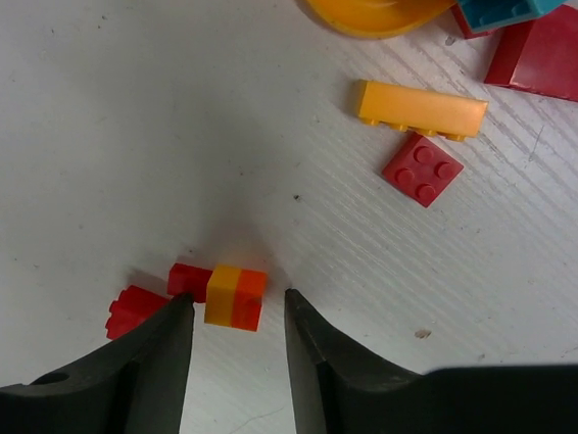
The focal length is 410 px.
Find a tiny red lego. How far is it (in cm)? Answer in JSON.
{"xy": [422, 170], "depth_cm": 11.8}
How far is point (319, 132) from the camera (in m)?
0.13
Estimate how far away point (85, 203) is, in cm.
14.7
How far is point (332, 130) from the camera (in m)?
0.13
